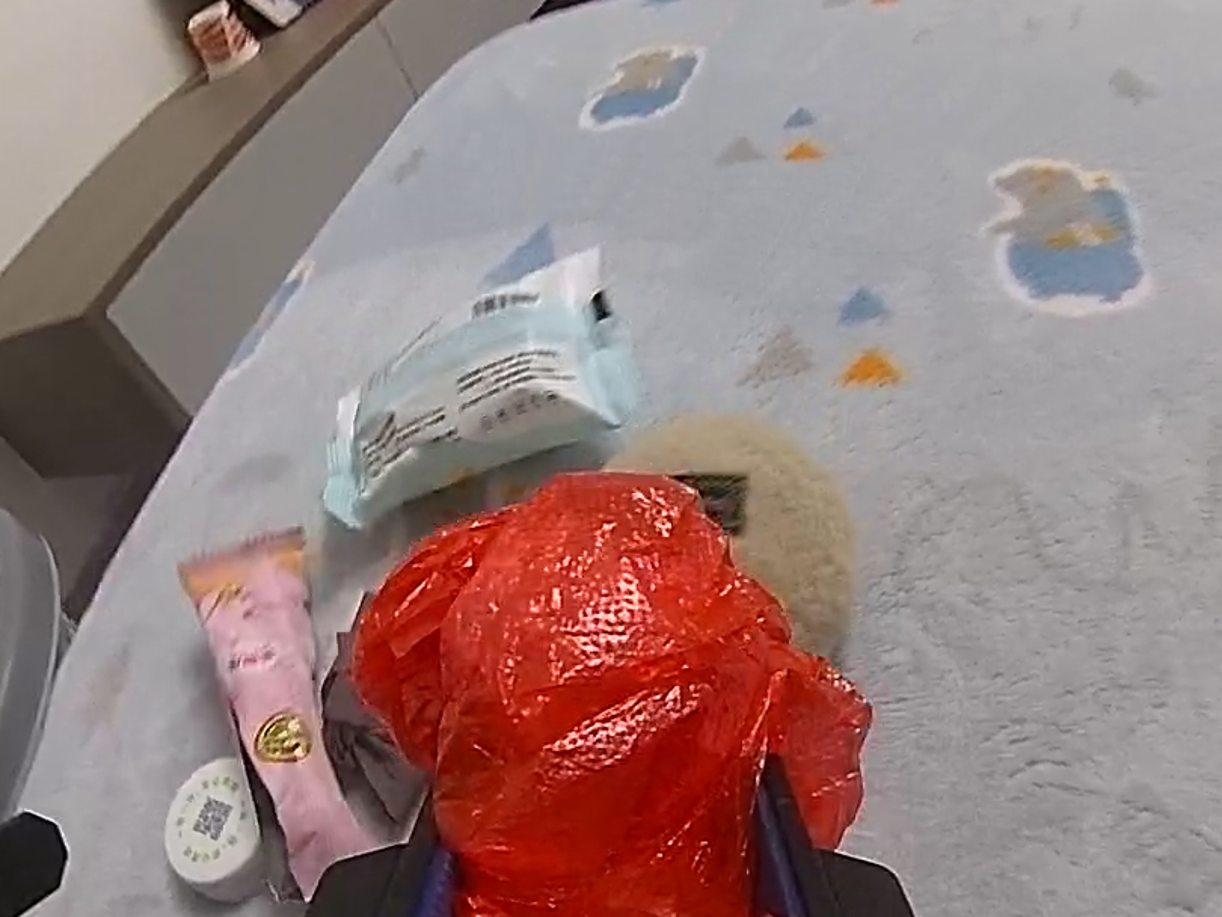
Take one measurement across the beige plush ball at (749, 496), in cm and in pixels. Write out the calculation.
Actual size ≈ 6.0 cm
Edges: (669, 420), (853, 595)
Apparent size = √((853 - 669)² + (595 - 420)²) = 254 px
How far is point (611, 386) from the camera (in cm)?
25.3
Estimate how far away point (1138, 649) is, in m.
0.189
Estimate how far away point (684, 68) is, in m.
0.419
